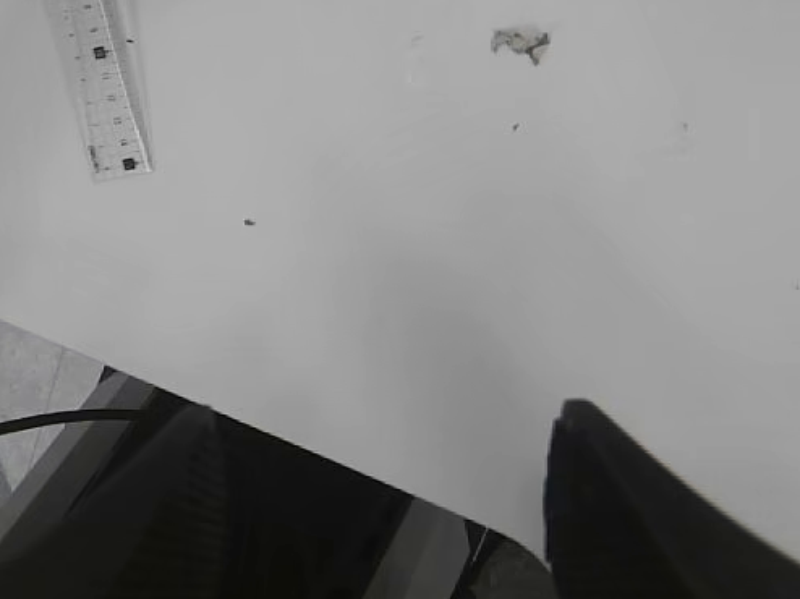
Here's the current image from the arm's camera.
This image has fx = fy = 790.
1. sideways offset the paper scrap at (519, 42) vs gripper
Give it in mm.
Around 63 millimetres to the right.
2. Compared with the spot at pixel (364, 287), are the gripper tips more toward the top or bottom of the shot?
The gripper tips are closer to the bottom edge than the spot at pixel (364, 287).
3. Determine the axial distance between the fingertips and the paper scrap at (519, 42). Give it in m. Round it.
The paper scrap at (519, 42): 0.24 metres.
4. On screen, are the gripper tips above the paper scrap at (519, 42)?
No.
